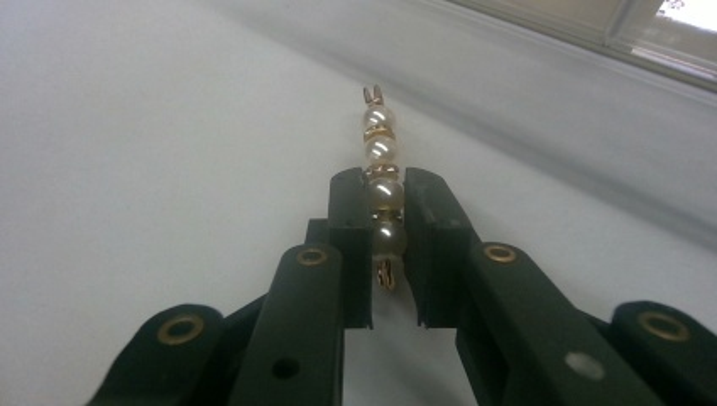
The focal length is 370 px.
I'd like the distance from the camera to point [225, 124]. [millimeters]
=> roughly 149 mm
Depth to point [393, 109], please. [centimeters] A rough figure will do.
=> roughly 15 cm
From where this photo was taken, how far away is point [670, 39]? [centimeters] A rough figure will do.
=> roughly 14 cm
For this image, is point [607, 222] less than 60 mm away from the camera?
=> nope
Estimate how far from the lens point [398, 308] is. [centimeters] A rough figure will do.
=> roughly 11 cm
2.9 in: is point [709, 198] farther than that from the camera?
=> yep
